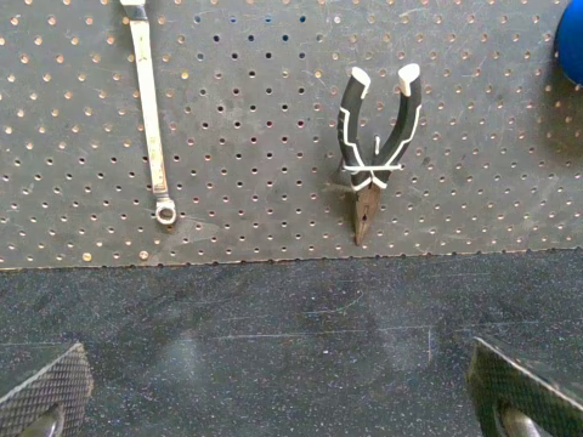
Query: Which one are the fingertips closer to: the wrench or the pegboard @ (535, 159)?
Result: wrench
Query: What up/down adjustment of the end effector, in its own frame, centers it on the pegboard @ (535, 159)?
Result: down by 34 mm
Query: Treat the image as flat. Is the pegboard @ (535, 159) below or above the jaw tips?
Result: above
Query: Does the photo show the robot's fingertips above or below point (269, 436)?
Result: above
